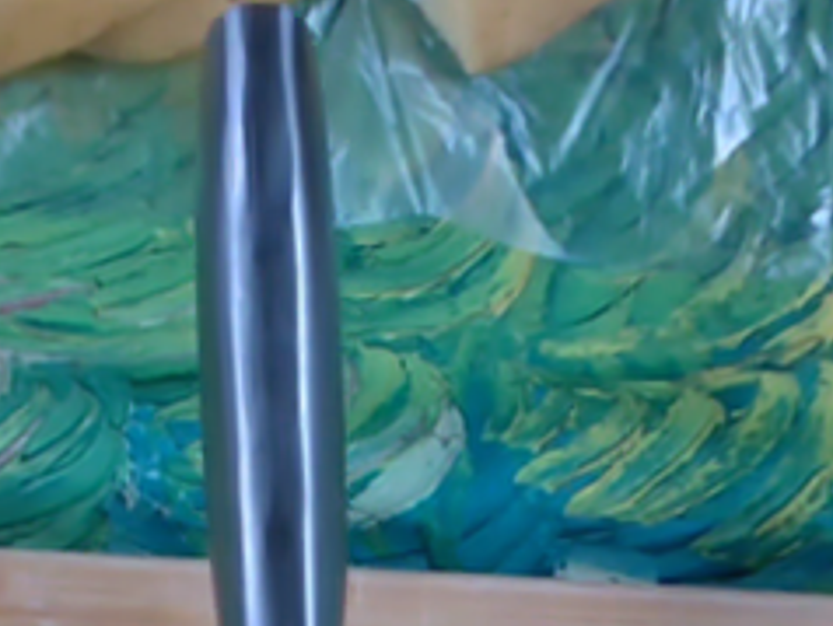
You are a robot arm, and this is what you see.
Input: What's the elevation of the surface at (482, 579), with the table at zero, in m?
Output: around 0.016 m
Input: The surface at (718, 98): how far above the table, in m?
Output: around 0.000 m
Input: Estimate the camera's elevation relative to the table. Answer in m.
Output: around 0.356 m
